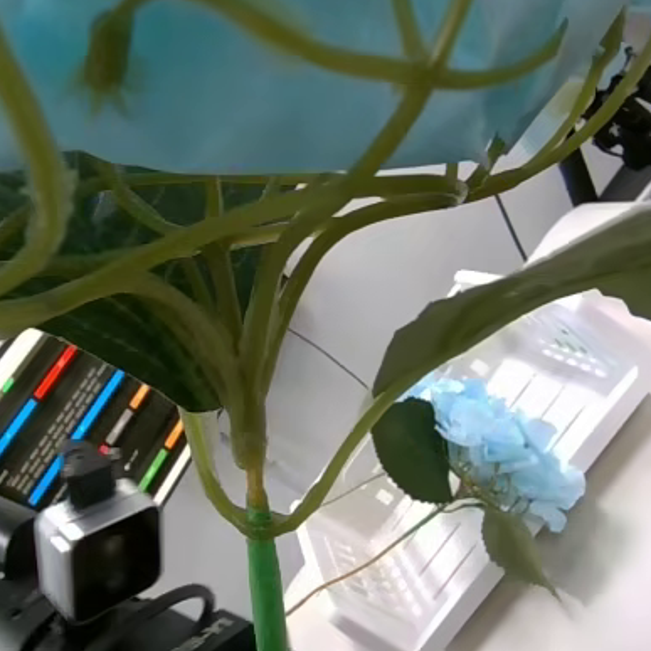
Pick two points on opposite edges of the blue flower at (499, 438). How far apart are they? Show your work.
Actual size ≈ 7.4 cm
Endpoints: (472, 483), (517, 410)
Size in pixels = sqrt((517 - 472)^2 + (483 - 410)^2) = 86 px
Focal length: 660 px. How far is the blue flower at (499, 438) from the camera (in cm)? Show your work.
Distance from the camera = focal length * actual size / size in pixels = 660 * 7.4 / 86 = 56.8 cm
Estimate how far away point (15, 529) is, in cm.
34.0
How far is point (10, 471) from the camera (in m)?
1.858
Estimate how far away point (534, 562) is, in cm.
55.9
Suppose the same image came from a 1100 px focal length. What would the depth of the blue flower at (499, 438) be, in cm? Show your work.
Distance from the camera = focal length * actual size / size in pixels = 1100 * 7.4 / 86 = 94.7 cm
